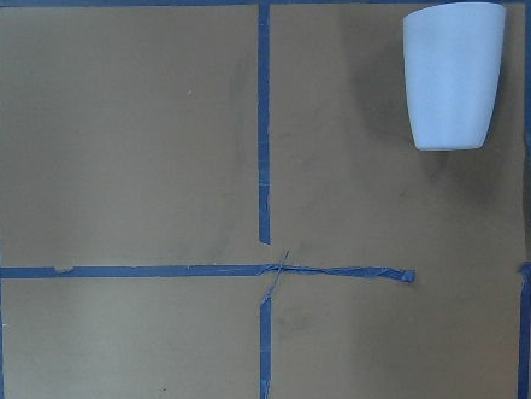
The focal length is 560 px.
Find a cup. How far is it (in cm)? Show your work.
Location: (453, 40)
Edge pixels: (454, 4), (454, 148)
Size in the image = 148 - 4 = 144 px
True size ≈ 10.7 cm
Depth = focal length · true size / size in the image = 560 · 10.7 / 144 = 41.6 cm
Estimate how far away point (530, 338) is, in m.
0.512
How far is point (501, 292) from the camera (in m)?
0.508
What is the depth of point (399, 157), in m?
0.499
